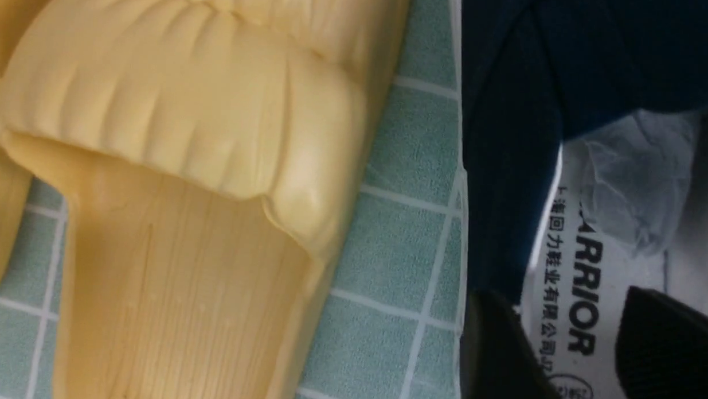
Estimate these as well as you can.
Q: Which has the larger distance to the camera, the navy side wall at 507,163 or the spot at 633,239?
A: the spot at 633,239
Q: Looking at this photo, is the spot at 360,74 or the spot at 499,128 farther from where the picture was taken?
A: the spot at 360,74
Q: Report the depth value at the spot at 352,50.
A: 14.7 cm
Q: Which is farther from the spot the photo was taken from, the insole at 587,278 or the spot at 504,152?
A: the insole at 587,278
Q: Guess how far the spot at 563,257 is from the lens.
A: 17.9 cm
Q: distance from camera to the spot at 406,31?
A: 18.0 cm
